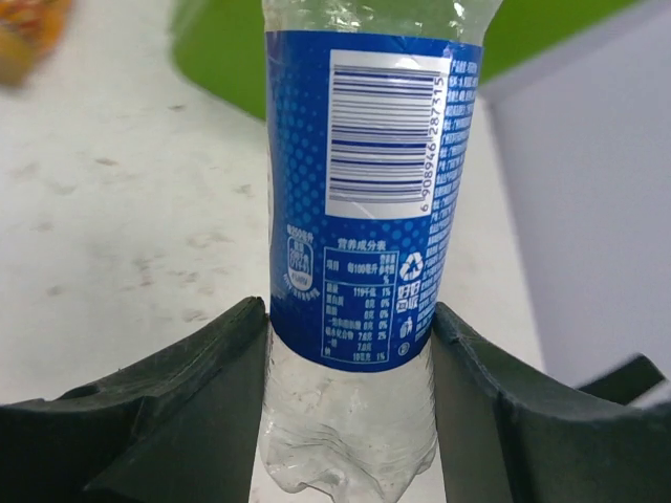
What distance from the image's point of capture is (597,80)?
0.812m

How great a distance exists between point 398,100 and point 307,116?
0.063 ft

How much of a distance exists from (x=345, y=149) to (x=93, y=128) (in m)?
0.342

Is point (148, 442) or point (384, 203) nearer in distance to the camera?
point (148, 442)

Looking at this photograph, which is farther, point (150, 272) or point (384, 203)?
point (150, 272)

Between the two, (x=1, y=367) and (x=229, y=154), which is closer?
(x=1, y=367)

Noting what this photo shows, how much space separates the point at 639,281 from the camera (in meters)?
0.723

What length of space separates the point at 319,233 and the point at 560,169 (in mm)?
871

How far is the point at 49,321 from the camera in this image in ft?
1.014

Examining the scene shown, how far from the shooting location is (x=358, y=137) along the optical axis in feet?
0.307

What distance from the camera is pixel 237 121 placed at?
469 mm

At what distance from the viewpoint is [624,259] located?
0.743m

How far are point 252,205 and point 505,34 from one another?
0.889 ft

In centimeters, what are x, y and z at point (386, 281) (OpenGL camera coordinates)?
(1.2, -0.7, -10.7)

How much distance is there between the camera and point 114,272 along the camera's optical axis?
346 mm

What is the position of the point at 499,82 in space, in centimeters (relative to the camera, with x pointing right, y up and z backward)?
(33.2, 34.2, -89.8)

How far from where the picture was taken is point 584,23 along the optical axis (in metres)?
0.347

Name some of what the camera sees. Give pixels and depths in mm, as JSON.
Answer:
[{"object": "label", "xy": [371, 189], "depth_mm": 97}]
